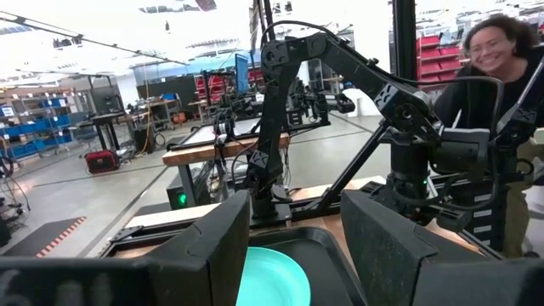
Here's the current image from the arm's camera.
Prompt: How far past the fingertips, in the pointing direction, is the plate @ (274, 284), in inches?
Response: 10.0 inches

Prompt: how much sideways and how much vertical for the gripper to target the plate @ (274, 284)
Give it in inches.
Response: left by 0.4 inches; down by 11.7 inches

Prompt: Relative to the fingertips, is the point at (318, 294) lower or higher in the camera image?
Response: lower

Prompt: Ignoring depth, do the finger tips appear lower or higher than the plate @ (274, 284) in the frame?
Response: higher

